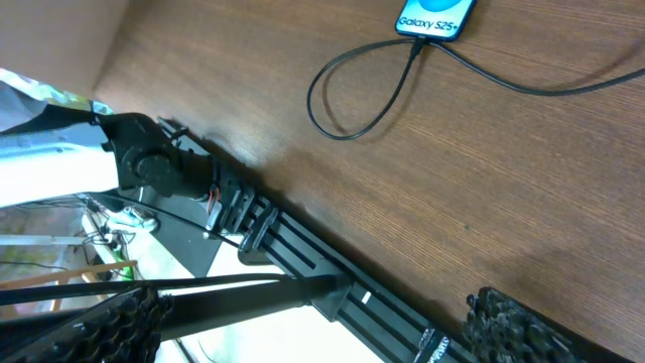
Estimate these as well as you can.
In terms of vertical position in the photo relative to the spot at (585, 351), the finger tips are further up.
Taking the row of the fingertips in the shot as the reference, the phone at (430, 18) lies above it.
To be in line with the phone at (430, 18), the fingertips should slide 11.7 cm to the right.
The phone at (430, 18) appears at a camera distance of 34.9 cm.
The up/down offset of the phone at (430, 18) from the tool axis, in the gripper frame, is 8.5 cm up.
